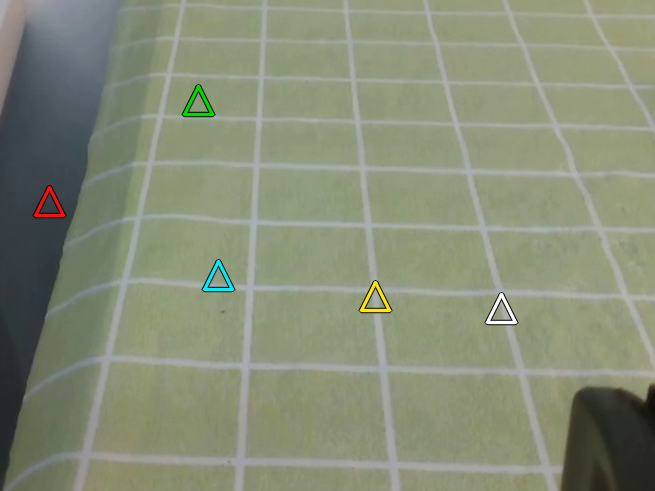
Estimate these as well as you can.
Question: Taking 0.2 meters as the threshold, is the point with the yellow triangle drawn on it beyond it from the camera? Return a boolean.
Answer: true

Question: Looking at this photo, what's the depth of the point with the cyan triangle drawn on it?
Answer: 0.369 meters

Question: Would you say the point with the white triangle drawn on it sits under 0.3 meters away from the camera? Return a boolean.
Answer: false

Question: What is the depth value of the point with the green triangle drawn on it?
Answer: 0.455 meters

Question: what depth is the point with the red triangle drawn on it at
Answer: 0.691 meters

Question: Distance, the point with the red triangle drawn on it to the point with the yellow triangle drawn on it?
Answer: 0.404 meters

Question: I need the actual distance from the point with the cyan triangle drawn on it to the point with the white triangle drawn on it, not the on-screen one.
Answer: 0.116 meters

